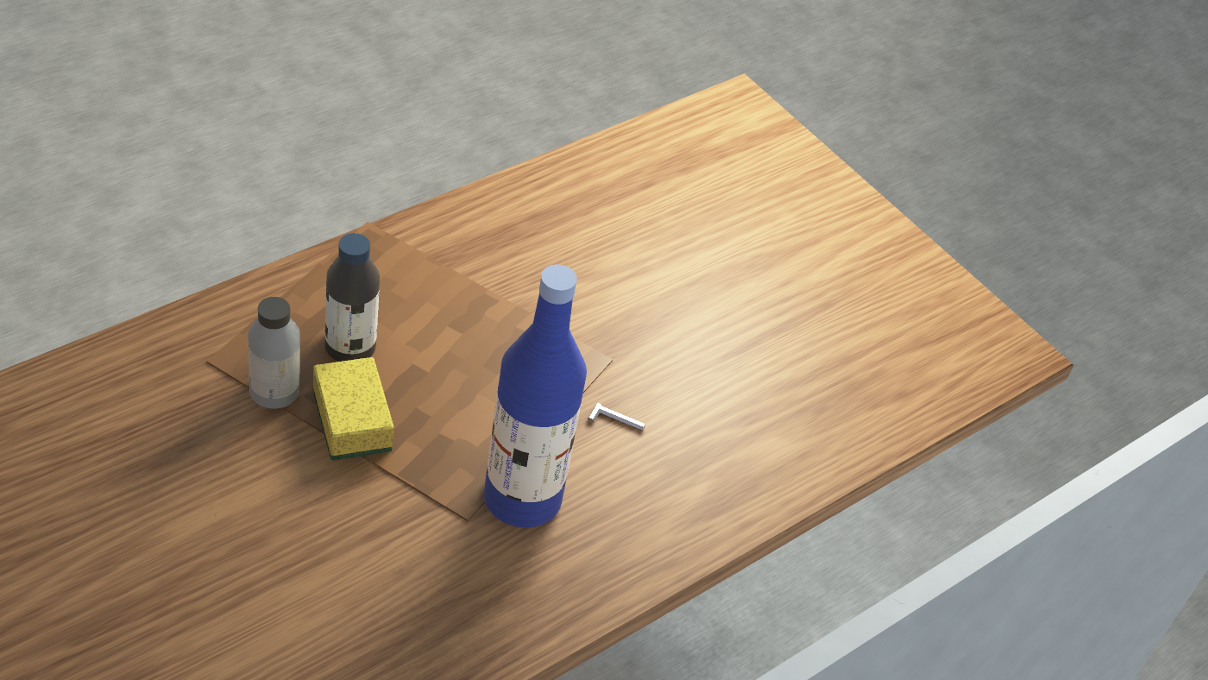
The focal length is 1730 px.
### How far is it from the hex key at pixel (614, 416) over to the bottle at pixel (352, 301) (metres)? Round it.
Close to 0.3 metres.

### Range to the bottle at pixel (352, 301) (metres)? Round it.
It's roughly 1.7 metres from the lens.

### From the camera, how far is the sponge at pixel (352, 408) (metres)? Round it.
Somewhere near 1.7 metres.

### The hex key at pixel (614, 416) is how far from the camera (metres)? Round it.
That's 1.7 metres.

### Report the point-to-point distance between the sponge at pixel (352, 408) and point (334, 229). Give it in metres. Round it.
About 1.2 metres apart.

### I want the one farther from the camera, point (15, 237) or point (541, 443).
I think point (15, 237).

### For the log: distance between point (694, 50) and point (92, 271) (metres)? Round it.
Best guess: 1.2 metres.

